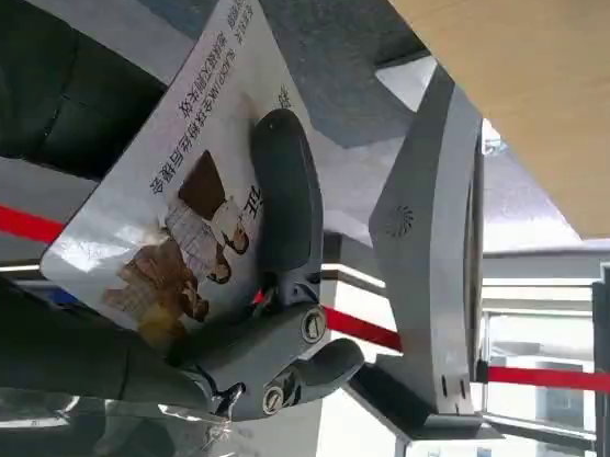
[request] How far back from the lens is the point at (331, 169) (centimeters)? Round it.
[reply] roughly 230 cm
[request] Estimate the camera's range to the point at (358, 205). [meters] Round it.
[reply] roughly 2.72 m
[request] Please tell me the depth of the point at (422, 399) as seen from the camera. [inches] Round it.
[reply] roughly 43 in
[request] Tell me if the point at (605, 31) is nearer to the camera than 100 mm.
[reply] no
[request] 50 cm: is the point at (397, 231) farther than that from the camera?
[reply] yes
